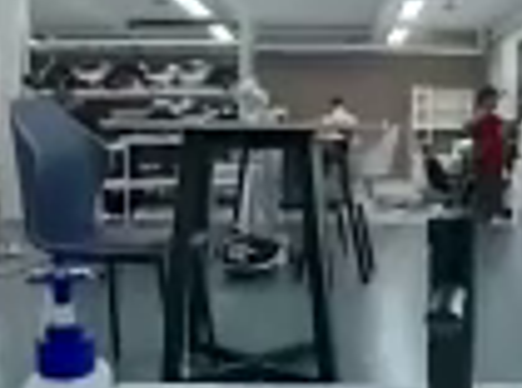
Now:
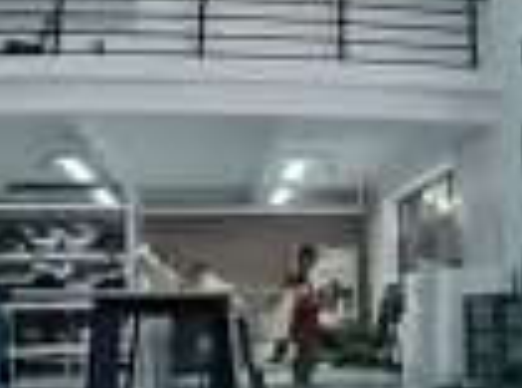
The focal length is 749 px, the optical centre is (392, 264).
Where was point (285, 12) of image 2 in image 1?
out of view
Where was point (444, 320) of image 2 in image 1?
out of view
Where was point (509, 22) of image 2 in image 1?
out of view
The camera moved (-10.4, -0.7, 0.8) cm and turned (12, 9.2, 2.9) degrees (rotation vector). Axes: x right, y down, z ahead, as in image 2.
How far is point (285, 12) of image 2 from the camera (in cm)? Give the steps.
In image 1: out of view, so can't triangulate
Estimated depth: about 649.6 cm
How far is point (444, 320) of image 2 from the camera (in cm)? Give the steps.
In image 1: out of view, so can't triangulate
Estimated depth: about 655.6 cm
